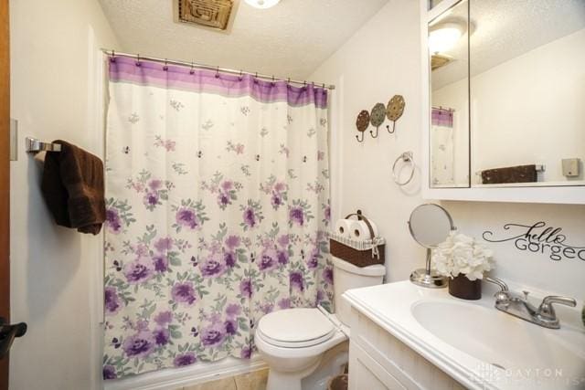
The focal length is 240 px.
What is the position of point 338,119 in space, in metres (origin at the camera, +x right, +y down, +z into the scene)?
(0.35, -0.57, 1.78)

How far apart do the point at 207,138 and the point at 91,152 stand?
60 cm

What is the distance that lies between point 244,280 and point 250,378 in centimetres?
64

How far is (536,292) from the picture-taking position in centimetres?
75

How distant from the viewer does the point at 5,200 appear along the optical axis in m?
0.57

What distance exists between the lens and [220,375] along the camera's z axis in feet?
5.11

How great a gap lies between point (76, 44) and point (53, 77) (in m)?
0.31

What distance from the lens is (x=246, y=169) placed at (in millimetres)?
1579

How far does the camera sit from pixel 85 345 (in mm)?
1187

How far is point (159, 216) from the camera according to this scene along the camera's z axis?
1430 millimetres

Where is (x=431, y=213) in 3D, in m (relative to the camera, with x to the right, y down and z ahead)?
(0.60, 0.08, 1.02)

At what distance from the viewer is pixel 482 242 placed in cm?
89

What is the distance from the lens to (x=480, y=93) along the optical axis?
0.87 meters

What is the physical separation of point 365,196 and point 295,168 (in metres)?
0.53

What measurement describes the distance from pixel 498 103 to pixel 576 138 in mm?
250

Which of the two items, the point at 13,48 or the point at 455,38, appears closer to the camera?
the point at 13,48

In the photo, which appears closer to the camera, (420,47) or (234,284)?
(420,47)

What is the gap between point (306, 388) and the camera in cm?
135

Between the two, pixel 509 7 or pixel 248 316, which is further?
pixel 248 316

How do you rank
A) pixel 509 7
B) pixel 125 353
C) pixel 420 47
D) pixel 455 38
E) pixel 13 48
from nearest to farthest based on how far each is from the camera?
pixel 13 48, pixel 509 7, pixel 455 38, pixel 420 47, pixel 125 353

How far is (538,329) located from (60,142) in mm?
1642

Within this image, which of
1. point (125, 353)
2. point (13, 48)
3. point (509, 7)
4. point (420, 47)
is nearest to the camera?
point (13, 48)

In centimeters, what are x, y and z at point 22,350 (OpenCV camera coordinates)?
(-80, 46, 70)
